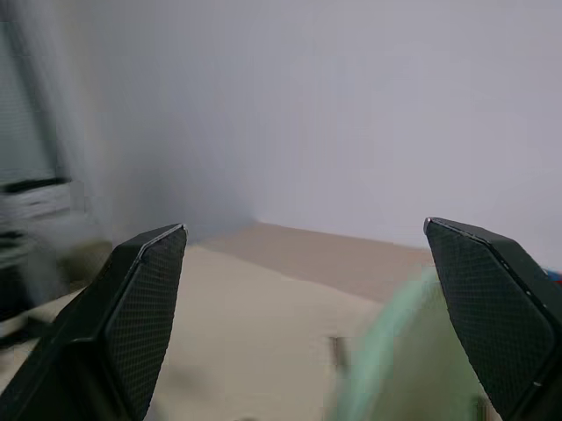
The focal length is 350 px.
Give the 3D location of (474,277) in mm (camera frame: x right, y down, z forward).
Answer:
(44, 15, 77)

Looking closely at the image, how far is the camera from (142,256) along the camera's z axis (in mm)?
72

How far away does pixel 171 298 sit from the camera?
0.085 meters

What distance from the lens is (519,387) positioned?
0.063 metres

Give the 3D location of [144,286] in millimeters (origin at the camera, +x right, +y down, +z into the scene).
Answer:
(-27, 15, 70)

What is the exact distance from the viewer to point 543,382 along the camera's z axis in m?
0.060

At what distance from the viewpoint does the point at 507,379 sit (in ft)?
0.218

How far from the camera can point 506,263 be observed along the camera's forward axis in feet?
0.222

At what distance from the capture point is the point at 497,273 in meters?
0.069

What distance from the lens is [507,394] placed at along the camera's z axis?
2.62 inches

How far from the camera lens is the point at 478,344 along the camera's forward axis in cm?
7.6

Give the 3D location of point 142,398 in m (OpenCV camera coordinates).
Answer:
(-0.027, 0.038, 0.068)
